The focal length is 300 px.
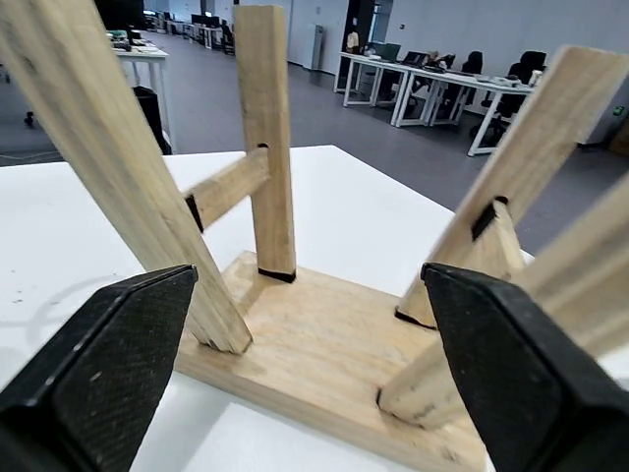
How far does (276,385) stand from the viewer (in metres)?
0.198

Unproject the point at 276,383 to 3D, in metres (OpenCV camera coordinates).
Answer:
(-0.024, 0.087, 0.200)

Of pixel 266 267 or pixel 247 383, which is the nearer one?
pixel 247 383

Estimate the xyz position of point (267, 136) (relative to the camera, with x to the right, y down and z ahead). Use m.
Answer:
(-0.032, -0.083, 0.211)

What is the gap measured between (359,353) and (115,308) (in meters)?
0.193

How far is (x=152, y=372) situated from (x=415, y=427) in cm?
16.9

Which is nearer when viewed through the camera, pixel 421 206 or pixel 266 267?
pixel 266 267

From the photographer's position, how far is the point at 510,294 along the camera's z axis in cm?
6.6

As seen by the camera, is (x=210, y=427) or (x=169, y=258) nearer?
(x=169, y=258)

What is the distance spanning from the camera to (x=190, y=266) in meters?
0.101

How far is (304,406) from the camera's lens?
19.5cm

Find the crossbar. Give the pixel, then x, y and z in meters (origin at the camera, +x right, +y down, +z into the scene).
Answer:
(227, 184), at (-0.051, -0.042, 0.181)

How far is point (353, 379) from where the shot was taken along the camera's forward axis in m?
0.208

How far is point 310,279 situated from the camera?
296mm

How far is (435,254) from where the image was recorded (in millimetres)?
218

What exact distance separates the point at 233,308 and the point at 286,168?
4.37 inches

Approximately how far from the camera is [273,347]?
22.4 cm
